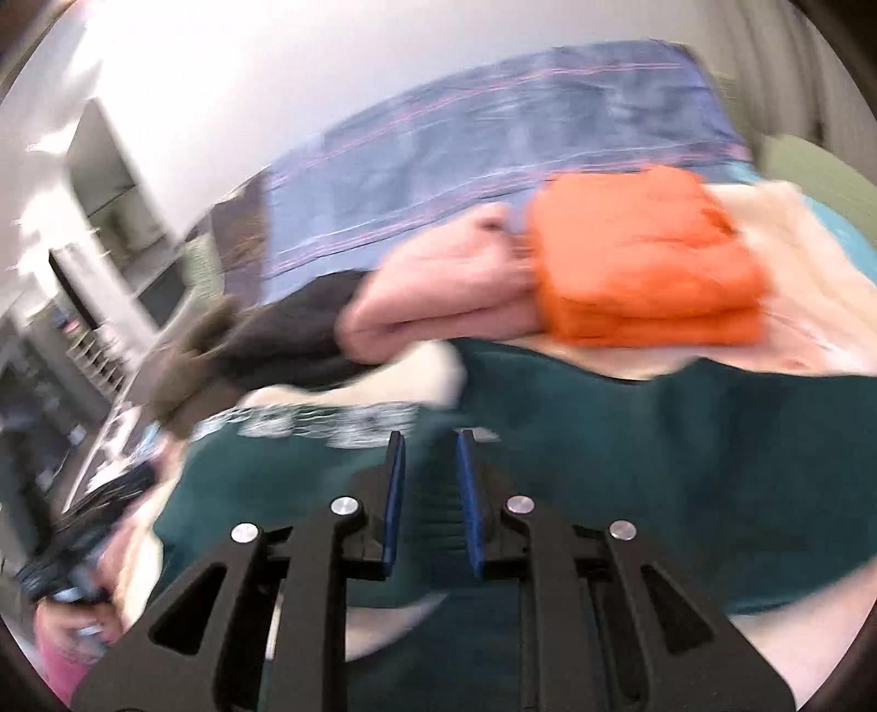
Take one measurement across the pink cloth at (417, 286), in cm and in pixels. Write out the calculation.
Actual span ≈ 19.6 cm
Edge pixels: (354, 298), (530, 265)
Apparent span = sqrt((530 - 354)^2 + (298 - 265)^2) = 179 px
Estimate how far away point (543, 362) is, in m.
0.264
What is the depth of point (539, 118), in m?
0.720
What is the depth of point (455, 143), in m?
0.810
